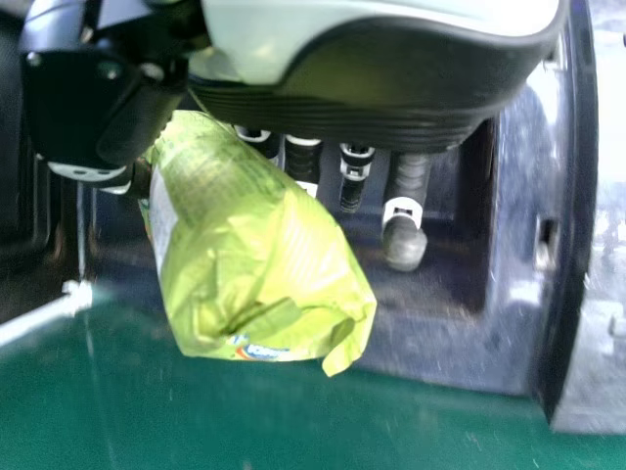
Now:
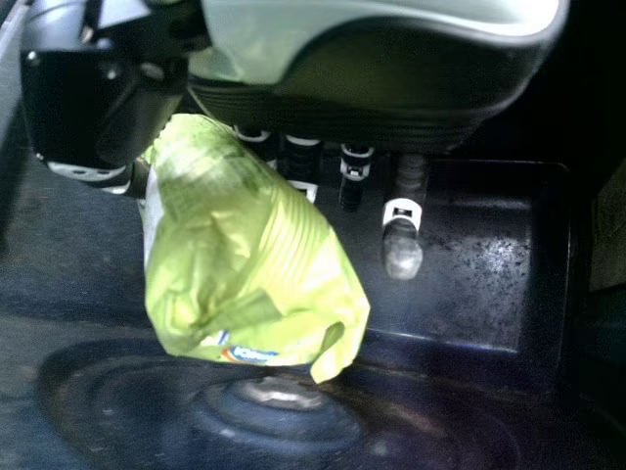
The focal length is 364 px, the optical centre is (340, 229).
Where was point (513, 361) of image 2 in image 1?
[451, 223]
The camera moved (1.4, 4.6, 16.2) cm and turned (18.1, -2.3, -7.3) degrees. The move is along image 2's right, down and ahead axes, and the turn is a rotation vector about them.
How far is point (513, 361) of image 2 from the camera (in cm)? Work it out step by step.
Match in image 1: (451, 223)
Lens distortion: too large to triangulate
Depth ≈ 25.1 cm
